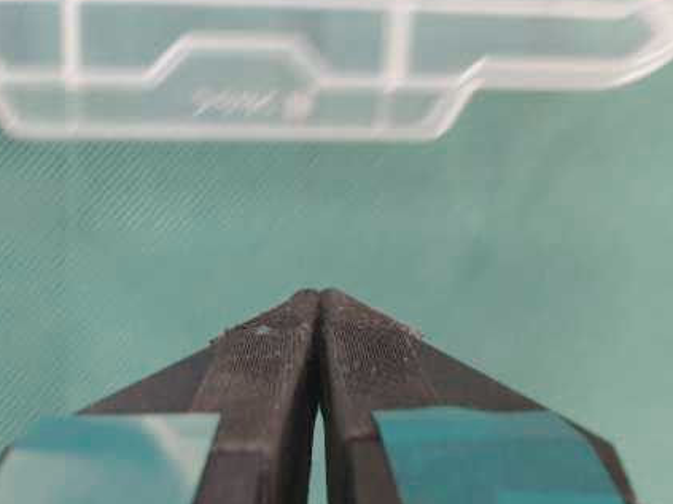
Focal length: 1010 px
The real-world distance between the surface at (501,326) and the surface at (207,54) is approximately 9 centimetres.
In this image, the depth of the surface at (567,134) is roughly 23 centimetres.
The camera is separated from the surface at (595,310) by 24 centimetres.
